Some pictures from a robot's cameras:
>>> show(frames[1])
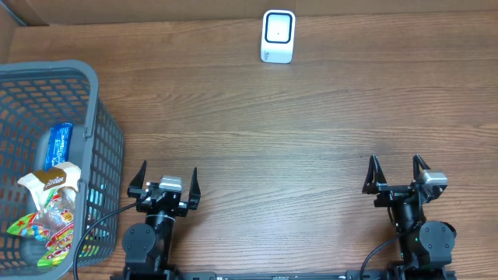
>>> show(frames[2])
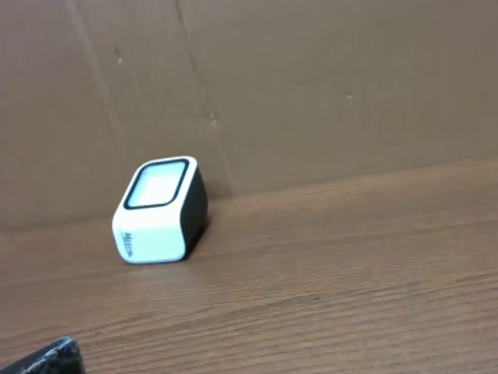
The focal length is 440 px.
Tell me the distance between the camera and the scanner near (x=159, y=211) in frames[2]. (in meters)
approximately 0.504 m
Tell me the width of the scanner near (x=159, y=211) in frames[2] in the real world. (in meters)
approximately 0.115 m
